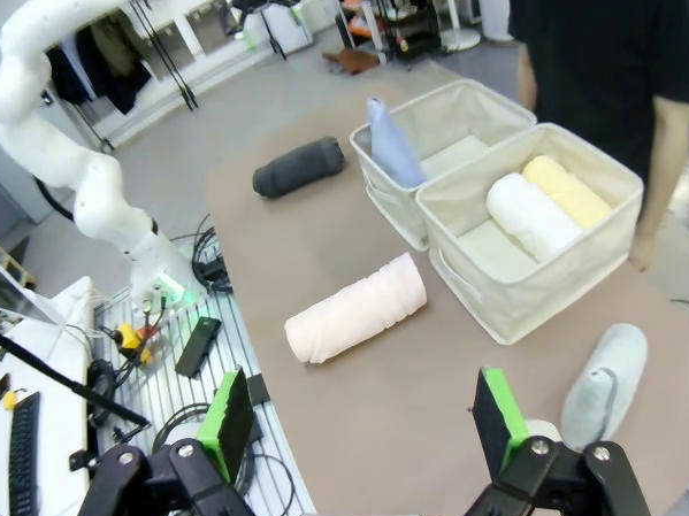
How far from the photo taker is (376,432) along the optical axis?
53.6cm

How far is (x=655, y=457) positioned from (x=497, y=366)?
26.3cm

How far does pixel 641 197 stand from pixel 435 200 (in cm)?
30.9

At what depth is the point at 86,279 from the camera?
116.4 cm

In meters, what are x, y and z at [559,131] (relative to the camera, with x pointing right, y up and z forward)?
(0.345, 0.205, 0.592)

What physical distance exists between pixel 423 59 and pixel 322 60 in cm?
98.7

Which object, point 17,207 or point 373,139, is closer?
point 373,139

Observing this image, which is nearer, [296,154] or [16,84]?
[16,84]

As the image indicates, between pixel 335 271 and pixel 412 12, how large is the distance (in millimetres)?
2716

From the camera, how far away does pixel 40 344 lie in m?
1.027

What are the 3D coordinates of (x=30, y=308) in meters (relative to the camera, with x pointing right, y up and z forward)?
(-0.774, -0.120, 0.821)

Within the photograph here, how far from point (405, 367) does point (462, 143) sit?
20.03 inches

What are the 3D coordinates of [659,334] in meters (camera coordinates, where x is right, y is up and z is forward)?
(0.453, -0.109, 0.475)

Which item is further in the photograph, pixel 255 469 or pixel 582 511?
pixel 255 469

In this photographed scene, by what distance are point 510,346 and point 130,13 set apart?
422.4cm

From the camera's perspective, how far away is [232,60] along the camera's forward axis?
3811 millimetres

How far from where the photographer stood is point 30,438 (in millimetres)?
795

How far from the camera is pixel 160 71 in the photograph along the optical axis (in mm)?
3637

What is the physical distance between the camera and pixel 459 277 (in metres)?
0.565

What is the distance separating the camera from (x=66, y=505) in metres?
0.659

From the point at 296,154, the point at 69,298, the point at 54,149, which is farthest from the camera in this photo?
the point at 69,298

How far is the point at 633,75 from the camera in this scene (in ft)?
1.663

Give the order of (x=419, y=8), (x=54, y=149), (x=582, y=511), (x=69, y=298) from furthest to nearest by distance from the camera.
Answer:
(x=419, y=8) > (x=69, y=298) > (x=54, y=149) > (x=582, y=511)
